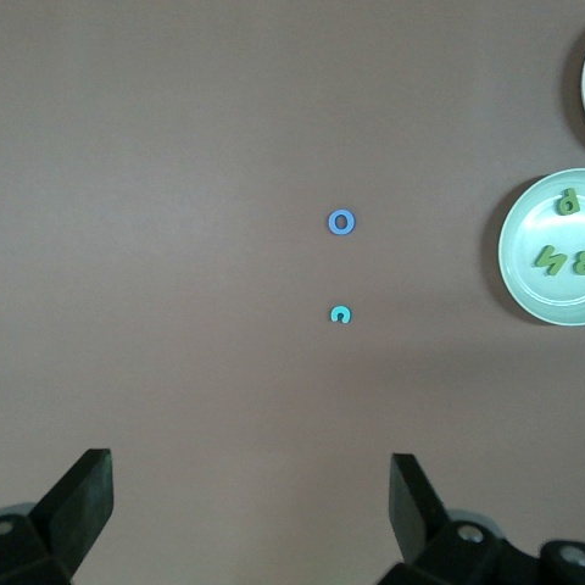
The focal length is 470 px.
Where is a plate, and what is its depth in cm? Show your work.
Pixel: (577, 252)
Edges: (577, 170), (577, 324)
Apparent size = 324 - 170 = 154 px
Real size ≈ 19.7 cm
Depth = focal length × real size / apparent size = 470 × 19.7 / 154 = 60.1 cm
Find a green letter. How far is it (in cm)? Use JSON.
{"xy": [550, 261], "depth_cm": 61.2}
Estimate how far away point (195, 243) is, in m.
0.626
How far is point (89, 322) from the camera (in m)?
0.640
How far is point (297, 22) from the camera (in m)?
0.595
